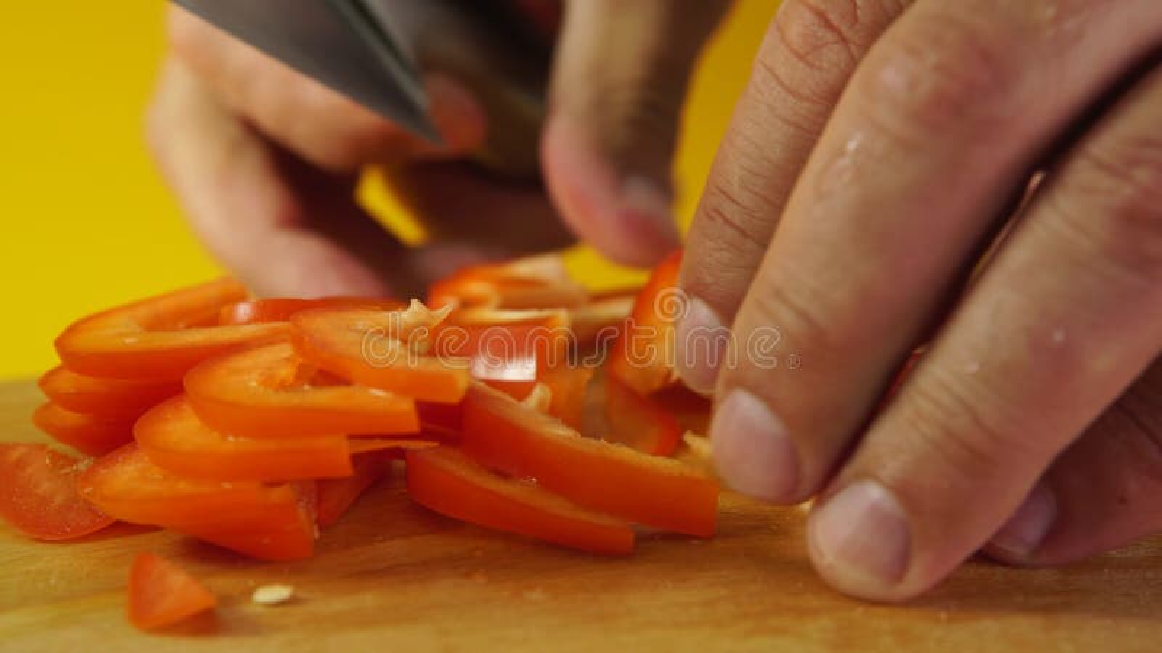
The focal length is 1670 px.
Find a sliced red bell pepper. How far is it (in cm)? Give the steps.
Position in the image: (586, 465)
Edges: (464, 415), (713, 517)
Size in the image = √((713 - 464)² + (517 - 415)²) = 269 px
Actual size ≈ 3.6 cm
Depth = focal length × actual size / size in the image = 1670 × 3.6 / 269 = 22.3 cm
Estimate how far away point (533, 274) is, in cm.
32.9
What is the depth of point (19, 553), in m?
0.224
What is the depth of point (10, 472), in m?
0.239
